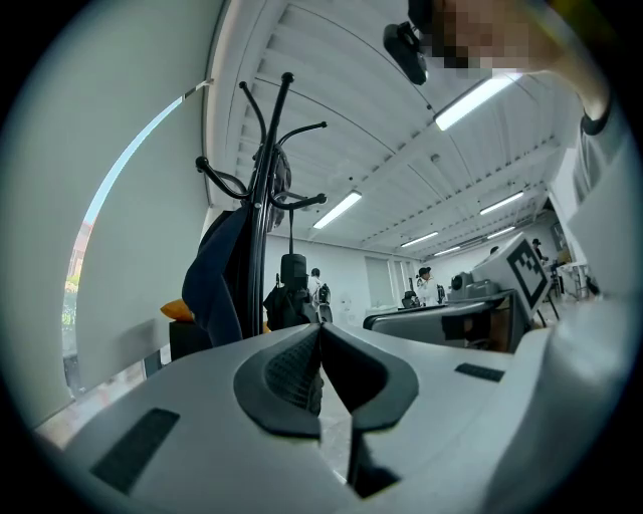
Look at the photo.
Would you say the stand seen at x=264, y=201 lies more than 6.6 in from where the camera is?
Yes.
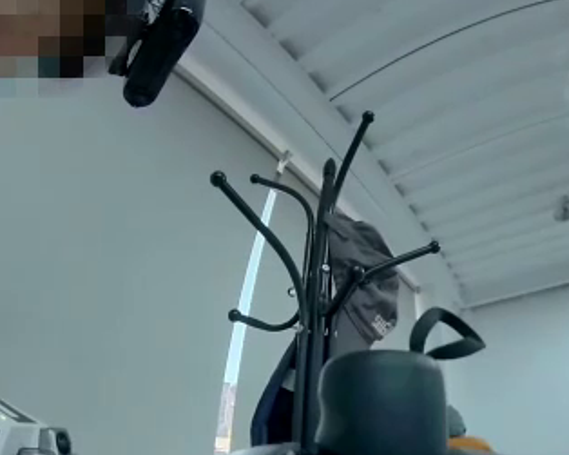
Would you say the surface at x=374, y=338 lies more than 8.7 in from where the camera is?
Yes.
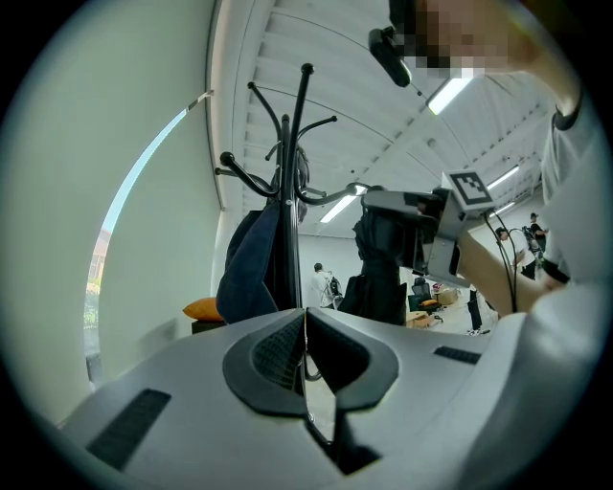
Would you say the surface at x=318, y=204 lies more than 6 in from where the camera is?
Yes.
